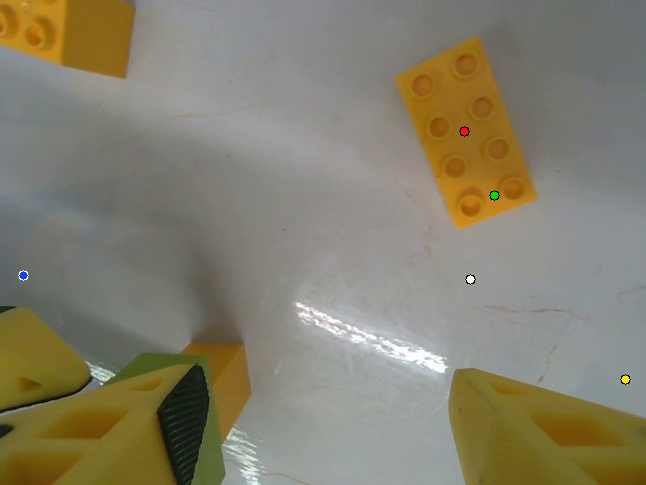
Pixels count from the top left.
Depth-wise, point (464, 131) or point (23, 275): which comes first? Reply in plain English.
In the comparison between point (464, 131) and point (23, 275), the closer to the camera is point (464, 131).
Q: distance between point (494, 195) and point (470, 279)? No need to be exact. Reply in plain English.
Going straight from point (494, 195) to point (470, 279) covers 5 centimeters.
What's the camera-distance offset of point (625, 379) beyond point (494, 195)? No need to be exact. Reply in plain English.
The difference in camera distance, point (625, 379) minus point (494, 195), is 3 centimeters.
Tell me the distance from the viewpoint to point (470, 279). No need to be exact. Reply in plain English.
The camera sees point (470, 279) at a depth of 18 centimeters.
